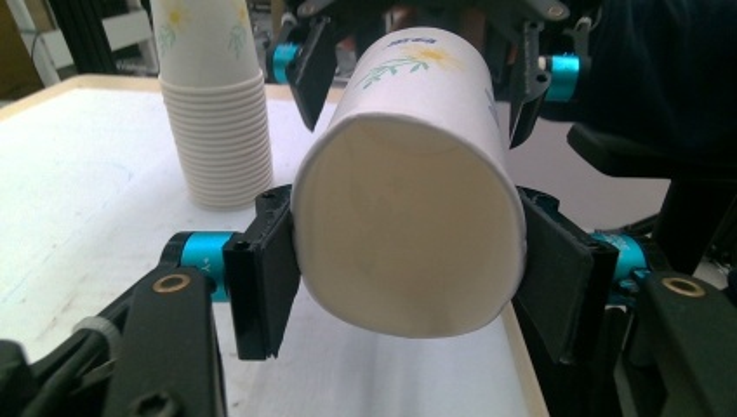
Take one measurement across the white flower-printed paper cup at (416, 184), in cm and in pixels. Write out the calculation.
Actual span ≈ 4.8 cm
Edge pixels: (293, 216), (504, 163)
Span in pixels = sqrt((504 - 293)^2 + (216 - 163)^2) = 218 px
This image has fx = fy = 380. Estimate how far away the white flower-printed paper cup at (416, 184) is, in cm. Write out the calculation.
Depth = focal length * actual span / span in pixels = 380 * 4.8 / 218 = 8.4 cm
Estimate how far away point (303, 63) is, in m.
0.14
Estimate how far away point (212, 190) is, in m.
0.29
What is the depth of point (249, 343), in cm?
8.1
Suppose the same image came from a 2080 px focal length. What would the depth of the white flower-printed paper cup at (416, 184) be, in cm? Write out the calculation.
Depth = focal length * actual span / span in pixels = 2080 * 4.8 / 218 = 45.8 cm
